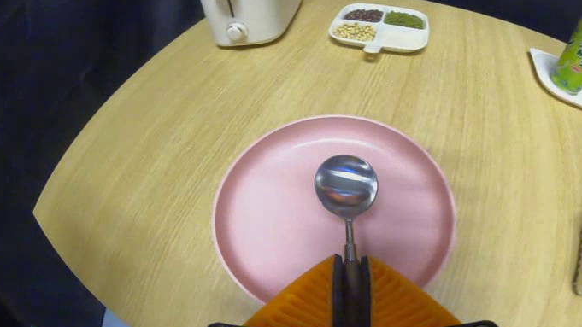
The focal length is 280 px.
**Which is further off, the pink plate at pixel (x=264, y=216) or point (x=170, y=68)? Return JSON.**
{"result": "point (x=170, y=68)"}

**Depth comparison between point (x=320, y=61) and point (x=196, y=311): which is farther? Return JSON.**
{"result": "point (x=320, y=61)"}

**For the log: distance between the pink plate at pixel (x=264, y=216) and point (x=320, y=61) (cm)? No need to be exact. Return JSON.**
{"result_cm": 26}

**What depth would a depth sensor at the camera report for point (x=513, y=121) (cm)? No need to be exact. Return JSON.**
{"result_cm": 26}

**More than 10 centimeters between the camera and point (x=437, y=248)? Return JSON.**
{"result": true}

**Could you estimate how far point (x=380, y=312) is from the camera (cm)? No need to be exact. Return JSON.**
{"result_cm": 9}

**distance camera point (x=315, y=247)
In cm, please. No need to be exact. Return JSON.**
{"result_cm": 22}

